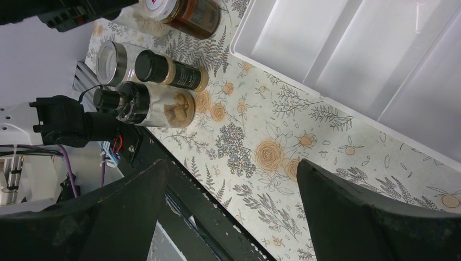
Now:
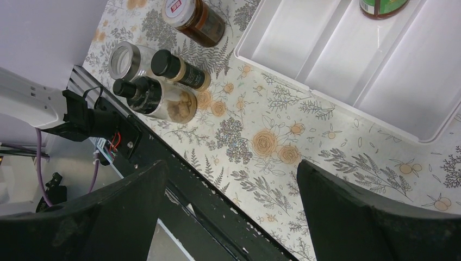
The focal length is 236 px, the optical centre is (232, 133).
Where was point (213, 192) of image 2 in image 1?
[215, 206]
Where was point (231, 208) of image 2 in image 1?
[234, 226]
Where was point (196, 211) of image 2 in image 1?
[198, 224]
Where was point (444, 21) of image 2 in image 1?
out of view
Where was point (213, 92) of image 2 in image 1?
[211, 93]
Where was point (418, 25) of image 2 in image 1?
out of view
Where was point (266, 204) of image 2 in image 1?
[271, 225]
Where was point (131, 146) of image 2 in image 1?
[132, 150]
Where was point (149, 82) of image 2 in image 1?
[133, 89]
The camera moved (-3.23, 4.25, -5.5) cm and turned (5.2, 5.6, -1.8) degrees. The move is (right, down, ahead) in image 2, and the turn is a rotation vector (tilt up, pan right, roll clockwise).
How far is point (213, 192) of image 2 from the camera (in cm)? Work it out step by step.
In image 1: (215, 206)
Lens distortion: small
Without the rotation = (215, 206) rotated by (-5.2, -5.6, 1.8) degrees = (188, 230)
Shift in y = 230 - 192 = 38 px
Pixels from centre = 230 - 133 = 97 px
Depth = (focal length * move down - pixels from centre * move ahead) / shift = (236 * 4.25 - 97 * (-5.5)) / 38 = (1003 - (-533.5)) / 38 = 1536.5 / 38 = 40.4 cm
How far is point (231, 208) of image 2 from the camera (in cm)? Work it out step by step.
In image 1: (234, 226)
Lens distortion: small
Without the rotation = (234, 226) rotated by (-5.2, -5.6, 1.8) degrees = (207, 252)
Shift in y = 252 - 208 = 44 px
Pixels from centre = 252 - 133 = 119 px
Depth = (focal length * move down - pixels from centre * move ahead) / shift = (236 * 4.25 - 119 * (-5.5)) / 44 = (1003 - (-654.5)) / 44 = 1657.5 / 44 = 37.7 cm
